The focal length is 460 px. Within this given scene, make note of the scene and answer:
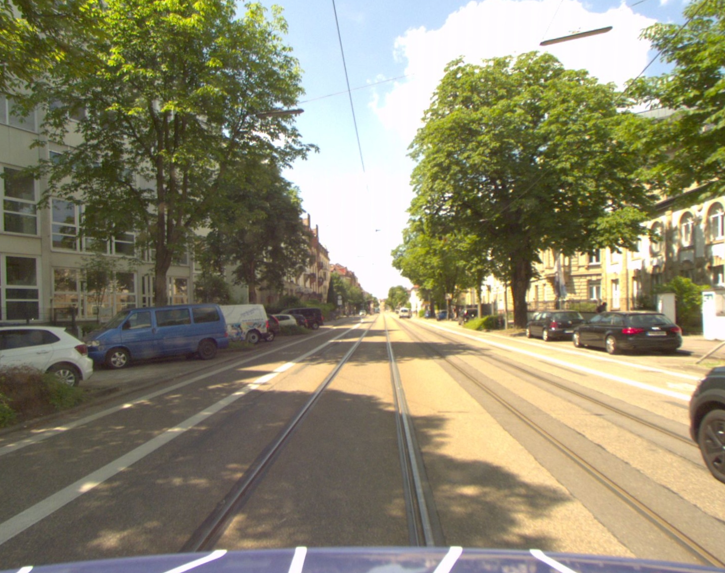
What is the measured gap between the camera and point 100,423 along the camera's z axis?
21.9 feet

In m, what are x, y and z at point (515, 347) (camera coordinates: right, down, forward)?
(6.29, 2.64, 20.40)

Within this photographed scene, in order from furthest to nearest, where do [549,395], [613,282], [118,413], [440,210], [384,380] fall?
1. [613,282]
2. [440,210]
3. [384,380]
4. [549,395]
5. [118,413]

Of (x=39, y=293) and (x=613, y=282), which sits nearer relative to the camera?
(x=39, y=293)

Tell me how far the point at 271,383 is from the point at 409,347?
34.1ft

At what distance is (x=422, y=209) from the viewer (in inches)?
1258

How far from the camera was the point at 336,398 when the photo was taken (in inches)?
332

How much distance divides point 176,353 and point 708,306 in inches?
770

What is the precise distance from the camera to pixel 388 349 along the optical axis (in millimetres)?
19674

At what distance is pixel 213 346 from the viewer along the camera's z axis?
1514 centimetres

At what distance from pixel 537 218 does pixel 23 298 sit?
2512 centimetres

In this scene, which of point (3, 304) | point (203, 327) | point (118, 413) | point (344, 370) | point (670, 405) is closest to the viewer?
point (118, 413)

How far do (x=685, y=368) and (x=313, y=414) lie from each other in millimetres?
10948

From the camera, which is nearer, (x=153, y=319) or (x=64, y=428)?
(x=64, y=428)

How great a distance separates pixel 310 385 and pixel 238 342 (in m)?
9.83

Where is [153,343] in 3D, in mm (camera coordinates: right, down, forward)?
(-6631, 1799, 13544)

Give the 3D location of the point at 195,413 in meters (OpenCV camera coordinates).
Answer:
(-2.86, 2.16, 7.33)

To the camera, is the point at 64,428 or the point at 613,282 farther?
the point at 613,282

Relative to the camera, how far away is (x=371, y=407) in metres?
7.85

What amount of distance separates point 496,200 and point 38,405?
27.1 m

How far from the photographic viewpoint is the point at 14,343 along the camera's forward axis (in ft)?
25.7

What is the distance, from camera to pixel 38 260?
18.3 meters

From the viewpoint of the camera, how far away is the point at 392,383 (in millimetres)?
10476
